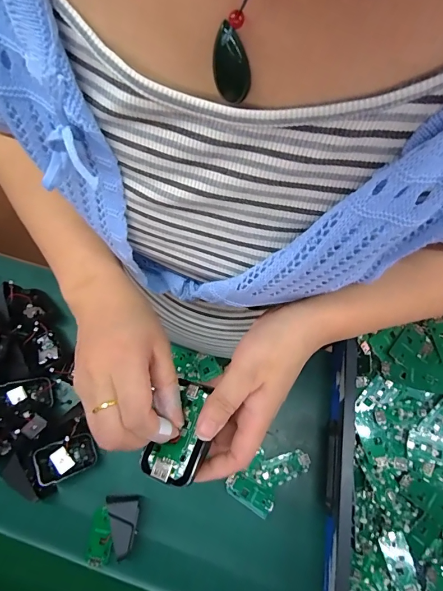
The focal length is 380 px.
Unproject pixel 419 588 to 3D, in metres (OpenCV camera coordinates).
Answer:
(0.217, 0.321, 0.413)

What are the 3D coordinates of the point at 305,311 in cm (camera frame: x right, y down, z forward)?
(5.7, 1.1, 25.7)

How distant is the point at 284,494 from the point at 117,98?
49.0cm

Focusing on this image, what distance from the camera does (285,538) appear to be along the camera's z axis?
1.547ft

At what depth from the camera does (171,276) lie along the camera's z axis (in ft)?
1.004

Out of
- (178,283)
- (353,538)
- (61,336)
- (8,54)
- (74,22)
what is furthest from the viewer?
(61,336)

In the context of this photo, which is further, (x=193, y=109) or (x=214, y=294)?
(x=214, y=294)

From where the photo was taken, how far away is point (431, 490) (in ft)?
1.435

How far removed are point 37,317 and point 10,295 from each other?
0.171 feet

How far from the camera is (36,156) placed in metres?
0.243

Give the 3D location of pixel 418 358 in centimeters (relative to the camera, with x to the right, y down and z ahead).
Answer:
(25.1, 8.0, 48.0)

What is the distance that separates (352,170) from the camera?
18.7 centimetres

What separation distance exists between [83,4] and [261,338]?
0.649ft

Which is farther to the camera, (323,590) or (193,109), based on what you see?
(323,590)

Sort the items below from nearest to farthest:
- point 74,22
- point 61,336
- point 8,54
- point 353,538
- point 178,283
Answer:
point 74,22 < point 8,54 < point 178,283 < point 353,538 < point 61,336

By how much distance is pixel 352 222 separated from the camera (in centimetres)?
19.2

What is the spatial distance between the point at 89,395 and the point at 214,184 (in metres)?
0.149

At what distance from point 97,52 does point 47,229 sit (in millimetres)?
163

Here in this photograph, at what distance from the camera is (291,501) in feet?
1.601

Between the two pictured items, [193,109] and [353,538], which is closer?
[193,109]

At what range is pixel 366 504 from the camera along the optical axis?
1.437 ft

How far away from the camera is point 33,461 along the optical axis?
1.527 ft

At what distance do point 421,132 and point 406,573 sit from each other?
18.52 inches
